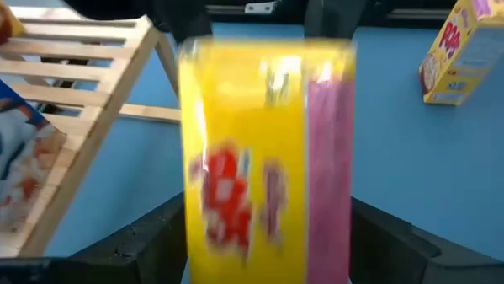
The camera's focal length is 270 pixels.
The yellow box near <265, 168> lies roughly 3.8 centimeters from the fingertips.
